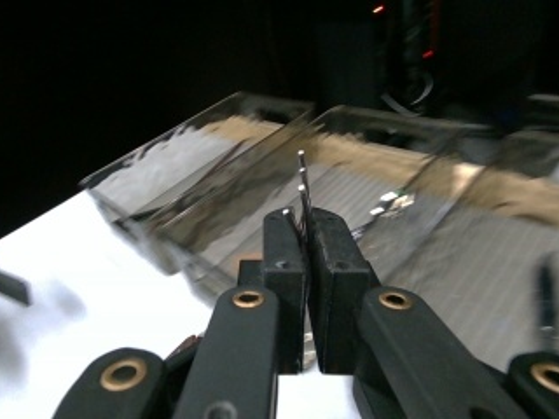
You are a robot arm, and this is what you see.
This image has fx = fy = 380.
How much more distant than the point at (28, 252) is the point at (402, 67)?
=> 119 cm.
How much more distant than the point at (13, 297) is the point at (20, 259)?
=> 14 cm.
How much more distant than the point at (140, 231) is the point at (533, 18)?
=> 85 cm.
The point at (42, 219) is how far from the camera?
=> 54 cm.
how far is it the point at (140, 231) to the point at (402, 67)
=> 161 cm.
